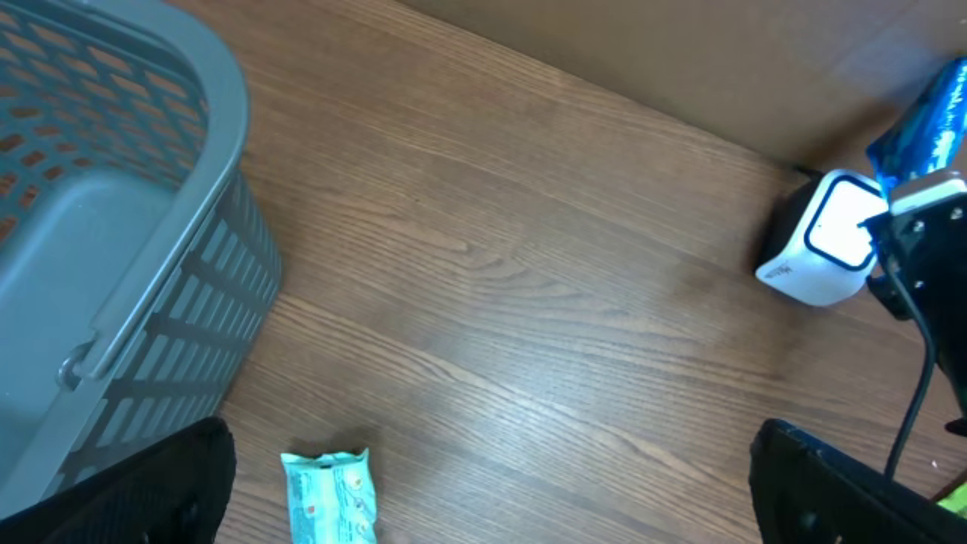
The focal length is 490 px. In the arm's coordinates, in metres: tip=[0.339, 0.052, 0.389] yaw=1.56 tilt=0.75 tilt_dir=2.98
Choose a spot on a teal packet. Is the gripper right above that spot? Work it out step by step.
Teal packet: at (327, 481)
Spot straight below the gripper: (425, 421)
Offset right in the picture ≈ -0.080 m
Offset up in the picture ≈ -0.049 m
Picture right, in the arm's axes = (cos(yaw), sin(yaw)) = (cos(1.56), sin(1.56)) = (0.011, 1.000)
Picture up, in the arm's axes = (-sin(yaw), cos(yaw)) = (-1.000, 0.011)
Move = offset right × picture right + offset up × picture up = -0.080 × (0.011, 1.000) + (-0.049) × (-1.000, 0.011) = (0.048, -0.081) m
New position = tip + move = (0.339, 0.052) + (0.048, -0.081) = (0.387, -0.029) m
Distance to move = √(0.048² + (-0.081)²) = 0.094 m
Lined up (within 0.02 m)? 0.094 ≥ 0.02, so no
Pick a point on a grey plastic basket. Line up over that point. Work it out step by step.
Grey plastic basket: at (142, 266)
Spot straight below the gripper: (425, 421)
Offset right in the picture ≈ -0.135 m
Offset up in the picture ≈ 0.067 m
Picture right, in the arm's axes = (cos(yaw), sin(yaw)) = (cos(1.56), sin(1.56)) = (0.011, 1.000)
Picture up, in the arm's axes = (-sin(yaw), cos(yaw)) = (-1.000, 0.011)
Move = offset right × picture right + offset up × picture up = -0.135 × (0.011, 1.000) + 0.067 × (-1.000, 0.011) = (-0.068, -0.134) m
New position = tip + move = (0.339, 0.052) + (-0.068, -0.134) = (0.271, -0.082) m
Distance to move = √((-0.068)² + (-0.134)²) = 0.150 m
Lined up before moving (within 0.02 m)? 0.150 ≥ 0.02, so no
